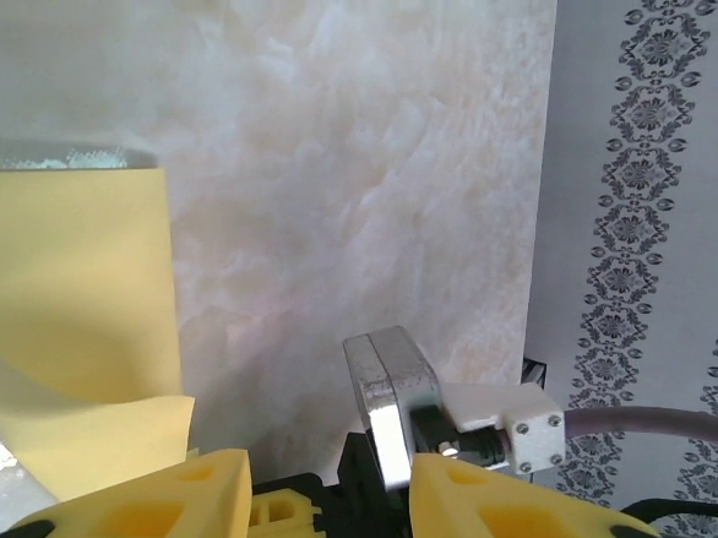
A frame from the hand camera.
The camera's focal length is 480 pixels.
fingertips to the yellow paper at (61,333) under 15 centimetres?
yes
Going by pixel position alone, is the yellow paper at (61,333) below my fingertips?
no
